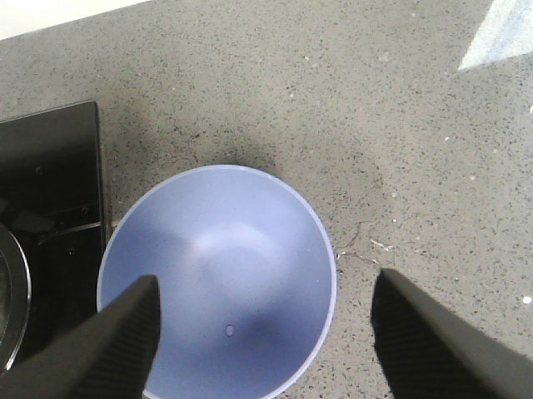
For the fingertips to be even with the light blue bowl @ (x=236, y=247), the arm must advance 0.185 metres.
The light blue bowl @ (x=236, y=247) lies to the gripper's left.
